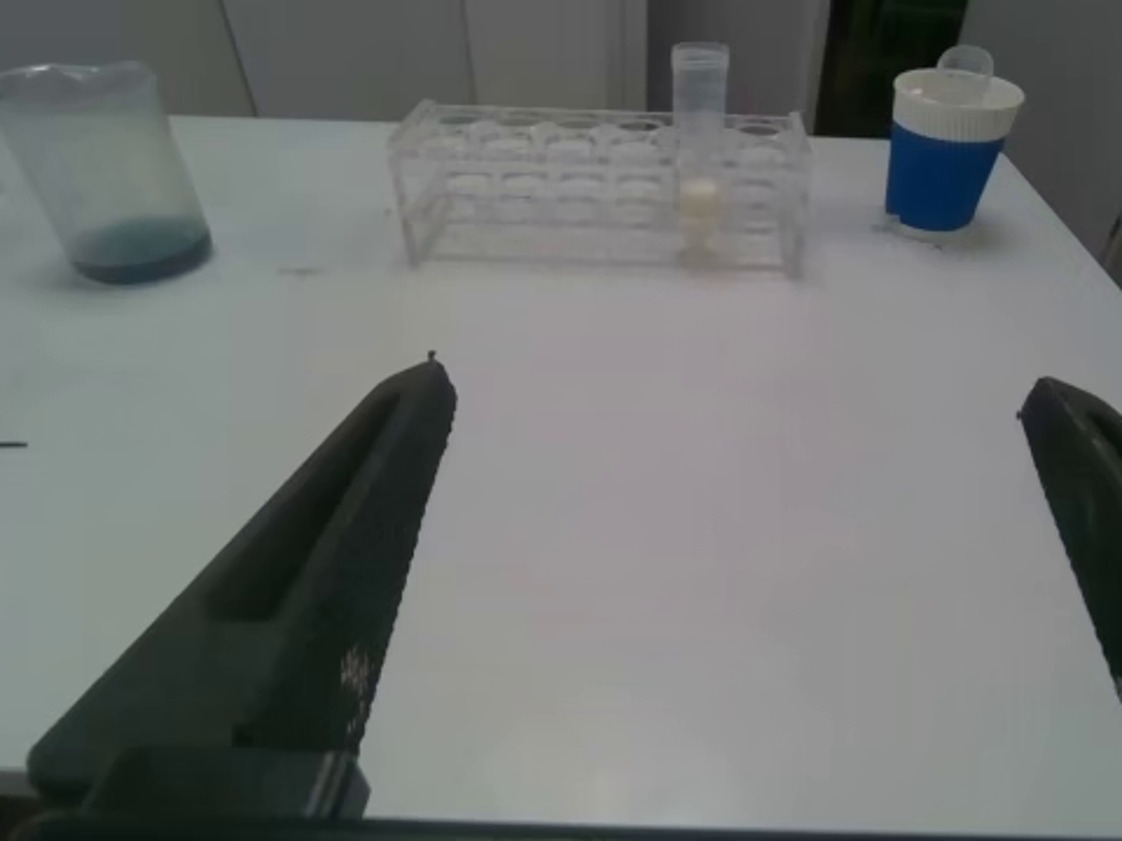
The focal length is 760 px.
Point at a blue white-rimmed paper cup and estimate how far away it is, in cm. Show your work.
Position in the image: (952, 127)
Opposite edges: (949, 230), (959, 72)
Apparent span = sqrt((959 - 949)^2 + (230 - 72)^2) = 158 px
True span: about 9.5 cm
Distance from the camera = focal length * true span / apparent span = 760 * 9.5 / 158 = 45.7 cm
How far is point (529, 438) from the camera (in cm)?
34.1
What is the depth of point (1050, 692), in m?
0.252
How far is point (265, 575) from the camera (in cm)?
8.1
